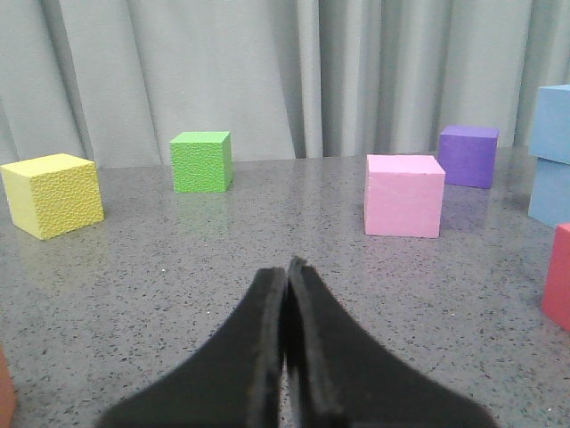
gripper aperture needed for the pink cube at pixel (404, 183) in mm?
63 millimeters
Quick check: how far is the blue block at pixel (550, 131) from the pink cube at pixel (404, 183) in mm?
143 millimeters
